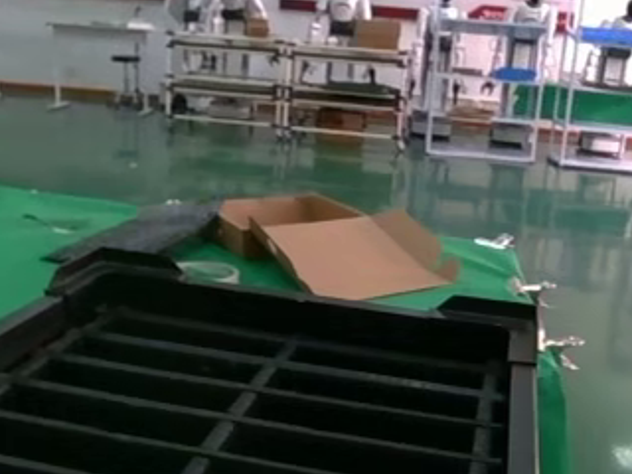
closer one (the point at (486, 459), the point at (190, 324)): point at (486, 459)
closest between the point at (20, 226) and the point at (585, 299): point at (20, 226)
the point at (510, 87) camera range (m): 6.3
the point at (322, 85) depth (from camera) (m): 6.6
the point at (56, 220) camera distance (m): 1.4
